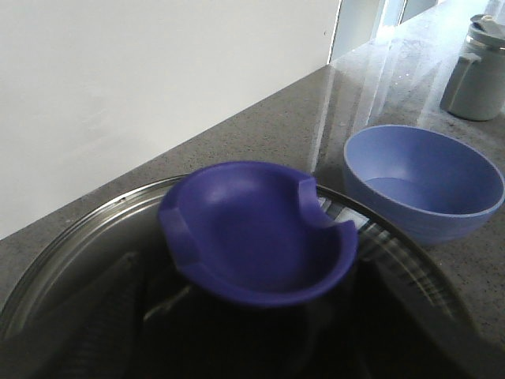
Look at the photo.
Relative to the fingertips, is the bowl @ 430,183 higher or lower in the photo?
Higher.
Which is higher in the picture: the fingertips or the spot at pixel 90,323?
The fingertips.
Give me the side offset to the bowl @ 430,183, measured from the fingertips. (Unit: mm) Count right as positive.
+201
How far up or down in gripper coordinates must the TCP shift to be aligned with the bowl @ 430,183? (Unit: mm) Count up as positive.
-90
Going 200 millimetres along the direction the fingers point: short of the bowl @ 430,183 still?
Yes.
